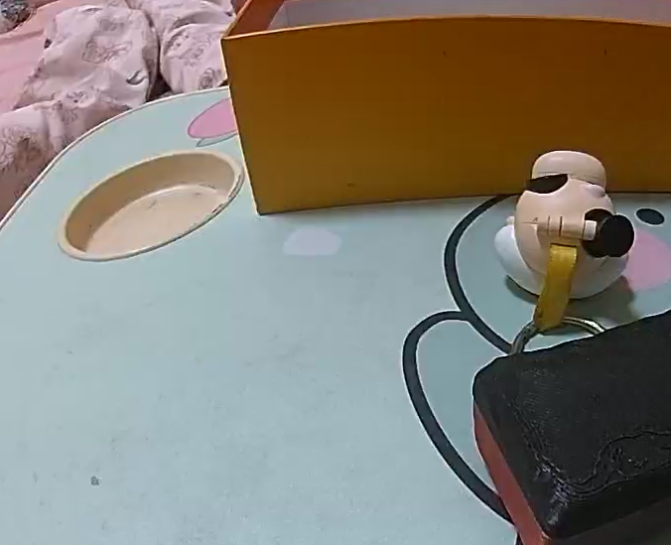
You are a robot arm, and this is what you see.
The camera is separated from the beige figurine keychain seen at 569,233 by 5.5in.
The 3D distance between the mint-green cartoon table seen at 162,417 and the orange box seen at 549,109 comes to 5.7in.
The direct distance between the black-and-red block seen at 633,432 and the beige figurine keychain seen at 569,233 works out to 2.3in.
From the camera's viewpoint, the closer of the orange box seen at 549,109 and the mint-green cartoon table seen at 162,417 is the mint-green cartoon table.
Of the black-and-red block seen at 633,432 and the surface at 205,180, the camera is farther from the surface at 205,180.
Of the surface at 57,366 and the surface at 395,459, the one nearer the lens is the surface at 395,459.
